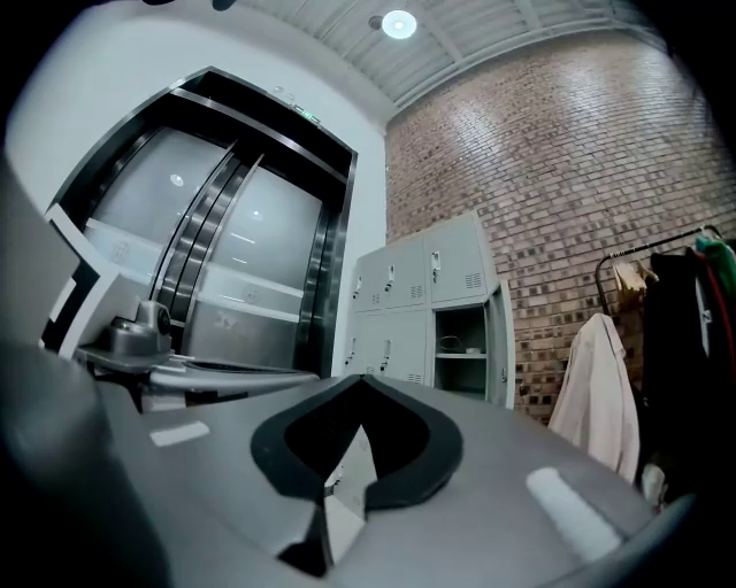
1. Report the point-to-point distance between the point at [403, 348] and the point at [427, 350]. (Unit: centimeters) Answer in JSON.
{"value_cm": 13.4}
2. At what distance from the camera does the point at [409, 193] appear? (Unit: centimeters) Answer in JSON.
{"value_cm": 169.8}
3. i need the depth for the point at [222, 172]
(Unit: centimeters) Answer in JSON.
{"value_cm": 87.8}
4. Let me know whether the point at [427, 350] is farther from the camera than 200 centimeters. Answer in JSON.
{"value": false}
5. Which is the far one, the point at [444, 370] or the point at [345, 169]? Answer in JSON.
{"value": "point at [345, 169]"}
